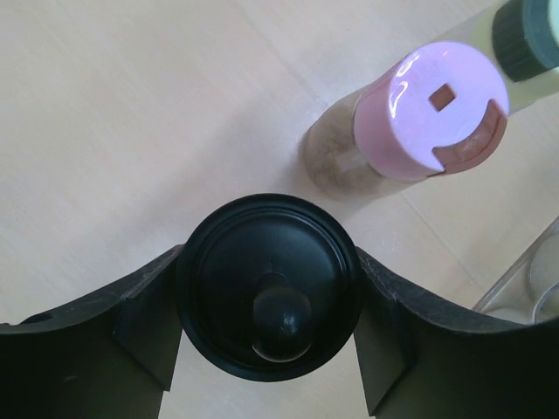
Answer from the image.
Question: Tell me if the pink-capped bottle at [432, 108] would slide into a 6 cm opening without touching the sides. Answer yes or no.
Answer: Yes.

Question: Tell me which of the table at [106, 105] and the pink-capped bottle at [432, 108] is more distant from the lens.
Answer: The table.

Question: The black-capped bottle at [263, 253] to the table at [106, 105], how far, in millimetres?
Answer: Approximately 160 mm.

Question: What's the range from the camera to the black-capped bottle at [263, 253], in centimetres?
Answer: Approximately 10.8 cm.

